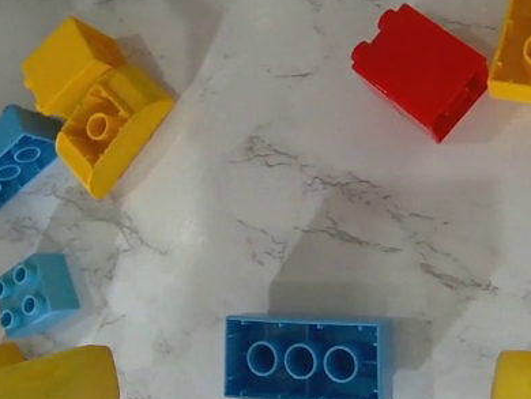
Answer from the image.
[request] Which way does the red lego at (415, 63) slide in the picture if it's pulled toward the blue lego at (12, 149), left or right? Return JSON.
[reply] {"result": "left"}
[request] Panning a tight window horizontally from the blue lego at (12, 149) toward the red lego at (415, 63): is that a pan to the left or right? Return JSON.
[reply] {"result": "right"}
